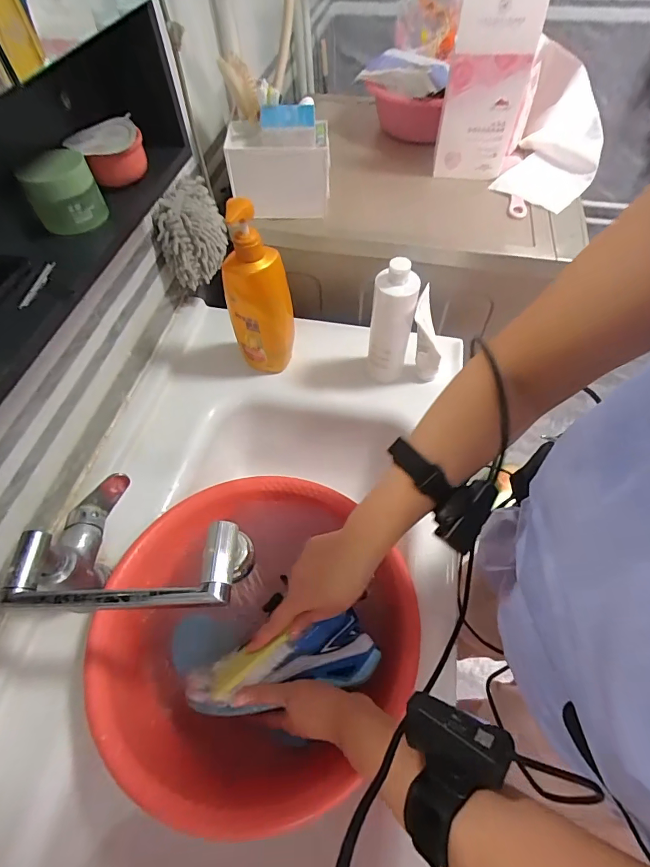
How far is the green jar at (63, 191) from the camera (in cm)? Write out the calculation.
Endpoints: (44, 153), (83, 233)
Physical size ≈ 8.6 cm
Size in pixels = √((83 - 44)² + (233 - 153)²) = 89 px
Focal length ≈ 410 px
Depth = focal length · physical size / size in pixels = 410 · 8.6 / 89 = 39.6 cm
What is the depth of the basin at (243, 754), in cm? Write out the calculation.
Endpoints: (256, 476), (256, 839)
Physical size ≈ 42.5 cm
Size in pixels = 839 - 476 = 363 px
Depth = focal length · physical size / size in pixels = 410 · 42.5 / 363 = 48.0 cm
